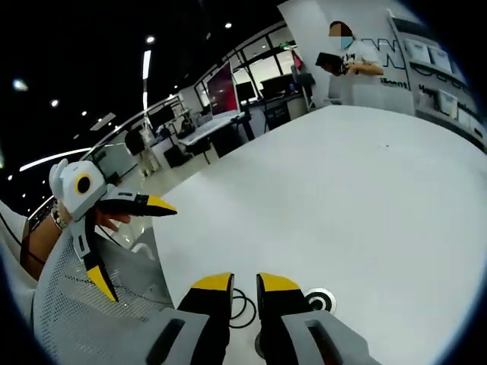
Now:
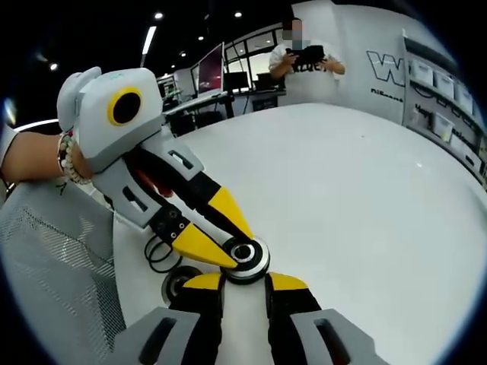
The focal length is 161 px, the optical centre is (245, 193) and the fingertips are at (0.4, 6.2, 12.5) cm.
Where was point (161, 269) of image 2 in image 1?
[239, 325]
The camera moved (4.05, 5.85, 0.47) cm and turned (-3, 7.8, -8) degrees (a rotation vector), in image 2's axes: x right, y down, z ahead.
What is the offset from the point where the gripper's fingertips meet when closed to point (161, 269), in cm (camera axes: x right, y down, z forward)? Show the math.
Match in image 1: (239, 325)
Lens distortion: too large to triangulate
Depth ≈ 13.5 cm
Right of the camera ≈ -8.5 cm
Down from the camera ≈ 7.8 cm
Offset = (right, down, depth) - fingertips = (-8.5, 7.8, 13.5) - (0.4, 6.2, 12.5) = (-8.9, 1.6, 1.0) cm
Between the fingers? no
